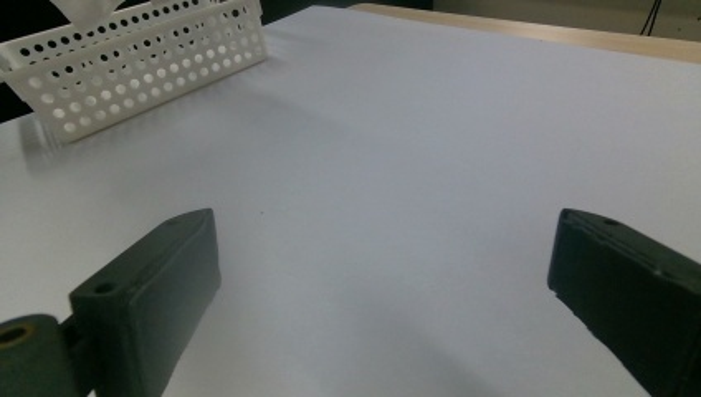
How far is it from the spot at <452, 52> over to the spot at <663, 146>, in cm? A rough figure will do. 21
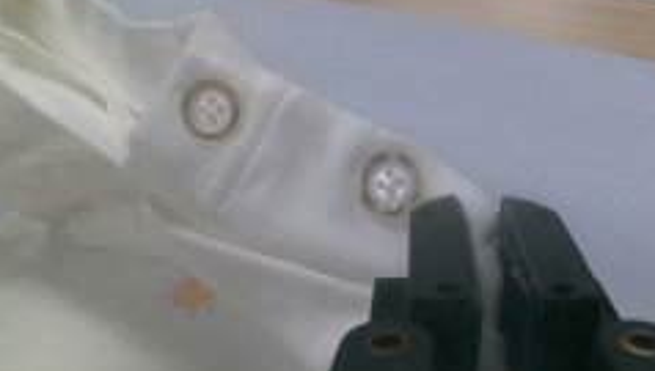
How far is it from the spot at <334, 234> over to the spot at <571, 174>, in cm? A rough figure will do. 14
